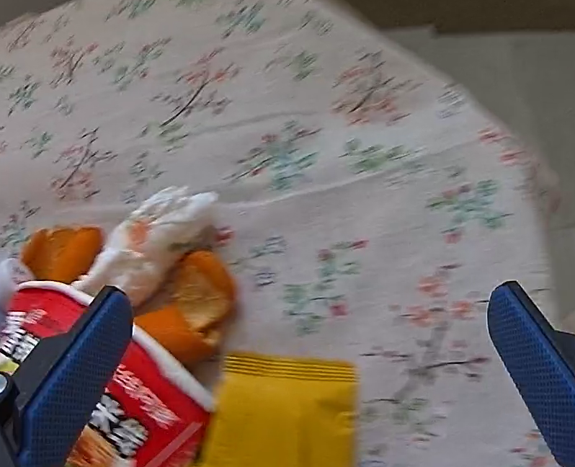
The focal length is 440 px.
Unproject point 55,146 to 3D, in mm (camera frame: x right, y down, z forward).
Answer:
(-172, -58, 290)

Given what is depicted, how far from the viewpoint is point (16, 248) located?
0.906 feet

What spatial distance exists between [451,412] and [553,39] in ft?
1.96

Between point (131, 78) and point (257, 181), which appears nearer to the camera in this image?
point (257, 181)

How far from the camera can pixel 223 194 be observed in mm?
249

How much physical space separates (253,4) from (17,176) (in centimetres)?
22.4

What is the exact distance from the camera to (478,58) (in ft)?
1.80

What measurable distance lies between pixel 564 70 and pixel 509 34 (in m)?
0.10

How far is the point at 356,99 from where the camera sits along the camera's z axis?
0.26m

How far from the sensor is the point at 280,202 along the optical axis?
0.24 metres

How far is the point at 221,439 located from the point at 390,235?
12.6cm

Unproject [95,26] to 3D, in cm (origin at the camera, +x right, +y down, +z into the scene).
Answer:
(-17.1, -17.4, 33.1)

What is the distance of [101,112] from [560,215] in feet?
1.57

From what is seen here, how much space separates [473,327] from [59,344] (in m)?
0.17

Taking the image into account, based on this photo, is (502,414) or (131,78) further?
(131,78)

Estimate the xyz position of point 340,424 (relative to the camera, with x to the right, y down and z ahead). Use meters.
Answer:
(0.022, 0.084, 0.180)

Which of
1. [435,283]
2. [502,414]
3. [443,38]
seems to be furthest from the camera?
[443,38]

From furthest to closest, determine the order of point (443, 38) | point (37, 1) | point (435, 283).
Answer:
point (37, 1) > point (443, 38) > point (435, 283)

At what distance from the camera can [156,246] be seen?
220 millimetres

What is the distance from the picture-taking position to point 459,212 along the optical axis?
0.706 feet

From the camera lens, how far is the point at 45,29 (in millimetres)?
350

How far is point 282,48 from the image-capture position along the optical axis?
28.1 cm

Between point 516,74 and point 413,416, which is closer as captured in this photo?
point 413,416
